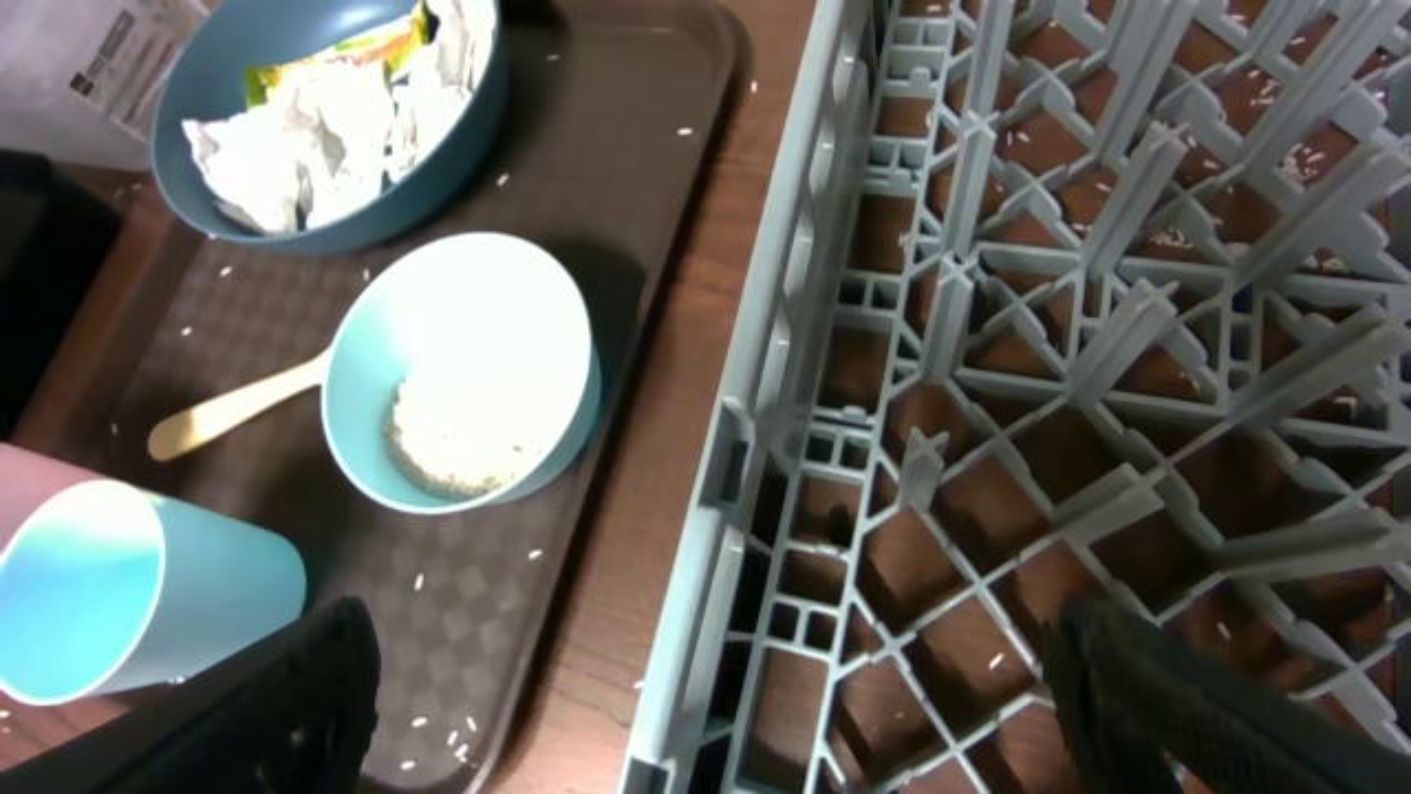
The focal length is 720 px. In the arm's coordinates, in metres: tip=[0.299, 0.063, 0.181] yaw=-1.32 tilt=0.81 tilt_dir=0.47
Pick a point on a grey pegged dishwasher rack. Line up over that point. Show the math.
Grey pegged dishwasher rack: pixel (1262, 307)
Going straight down, the gripper lands at: (812, 660)
Error right in the image ≈ 0.169 m
Error up in the image ≈ 0.120 m
Image right, in the arm's axes = (cos(yaw), sin(yaw)) = (cos(-1.32), sin(-1.32)) = (0.248, -0.969)
Image up, in the arm's axes = (-sin(yaw), cos(yaw)) = (0.969, 0.248)
Move = error right × image right + error up × image up = 0.169 × (0.248, -0.969) + 0.120 × (0.969, 0.248) = (0.158, -0.134) m
Target = tip + move = (0.299, 0.063) + (0.158, -0.134) = (0.457, -0.071) m
Length of the move = √(0.158² + (-0.134)²) = 0.207 m
Lined up to begin with (within 0.02 m)? 0.207 ≥ 0.02, so no
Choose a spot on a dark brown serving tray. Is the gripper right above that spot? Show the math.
Dark brown serving tray: pixel (208, 312)
Going straight down, the gripper lands at: (812, 660)
Error right in the image ≈ -0.323 m
Error up in the image ≈ 0.178 m
Image right, in the arm's axes = (cos(yaw), sin(yaw)) = (cos(-1.32), sin(-1.32)) = (0.248, -0.969)
Image up, in the arm's axes = (-sin(yaw), cos(yaw)) = (0.969, 0.248)
Move = error right × image right + error up × image up = -0.323 × (0.248, -0.969) + 0.178 × (0.969, 0.248) = (0.092, 0.357) m
Target = tip + move = (0.299, 0.063) + (0.092, 0.357) = (0.391, 0.420) m
Length of the move = √(0.092² + 0.357²) = 0.369 m
Lined up (within 0.02 m)? 0.369 ≥ 0.02, so no
